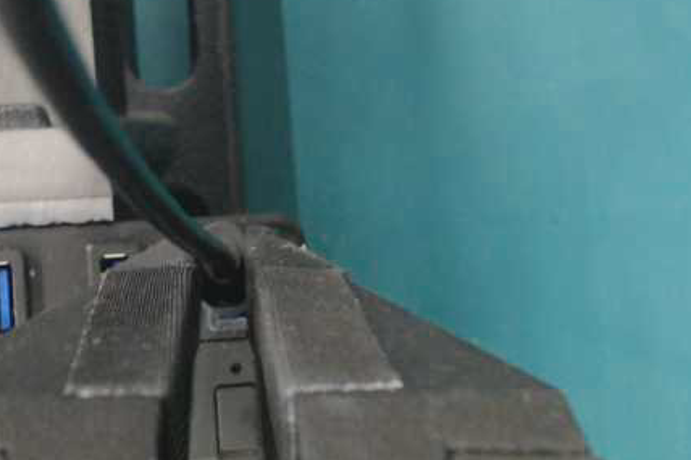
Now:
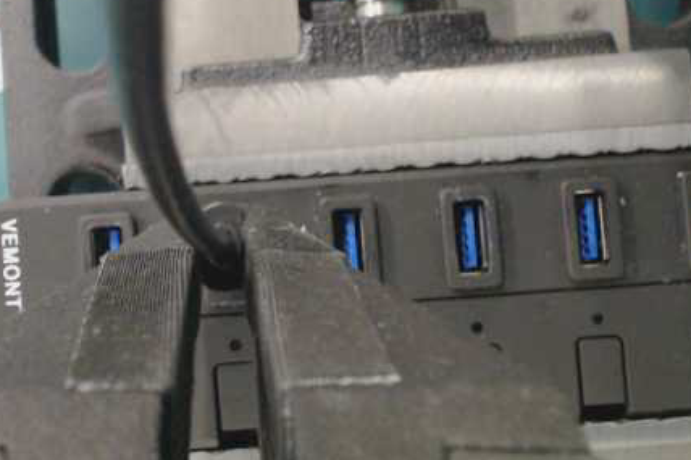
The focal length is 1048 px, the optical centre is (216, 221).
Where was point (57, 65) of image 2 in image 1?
out of view
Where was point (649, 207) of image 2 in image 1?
[59, 279]
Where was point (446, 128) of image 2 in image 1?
out of view
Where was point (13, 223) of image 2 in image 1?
out of view
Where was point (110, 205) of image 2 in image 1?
out of view
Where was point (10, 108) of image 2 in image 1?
out of view
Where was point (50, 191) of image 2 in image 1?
out of view
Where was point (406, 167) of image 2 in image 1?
out of view
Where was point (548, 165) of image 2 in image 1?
out of view
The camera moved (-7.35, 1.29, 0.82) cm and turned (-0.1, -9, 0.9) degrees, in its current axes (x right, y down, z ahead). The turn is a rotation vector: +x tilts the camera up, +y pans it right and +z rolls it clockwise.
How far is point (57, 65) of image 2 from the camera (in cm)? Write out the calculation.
Same point in image 1: out of view, so can't triangulate
Depth ~ 23.9 cm
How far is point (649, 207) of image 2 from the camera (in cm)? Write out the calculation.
Same point in image 1: (59, 279)
Lens distortion: small
With the camera's turn undone = (59, 279) rotated by (0.1, 9, -0.9) degrees = (226, 278)
Disparity in x = 226 - 649 = -423 px
Pixels from centre = 226 - 216 = 10 px
Depth = (focal length * move right - pixels from centre * move ahead) / disparity = (1048 * (-7.35) - 10 * 0.82) / (-423) = (-7702.8 - 8.2) / (-423) = -7711 / (-423) = 18.2 cm
